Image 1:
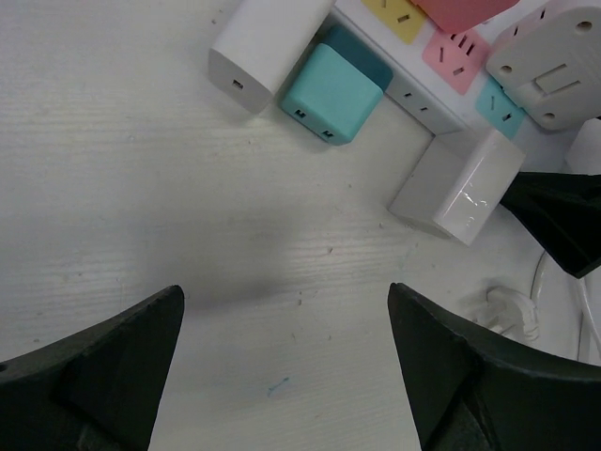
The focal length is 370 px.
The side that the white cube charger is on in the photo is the right.
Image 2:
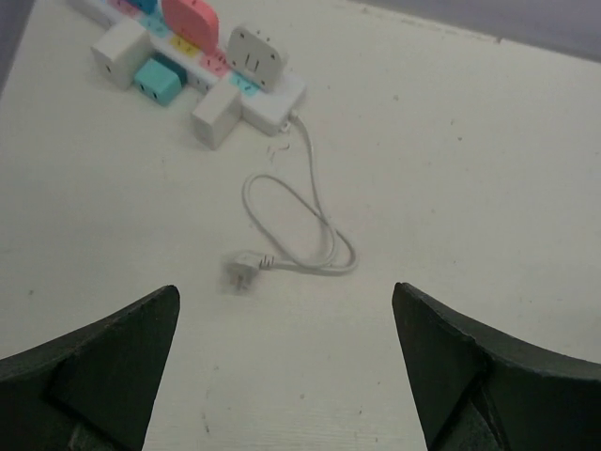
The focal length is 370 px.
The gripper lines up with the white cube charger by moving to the left.
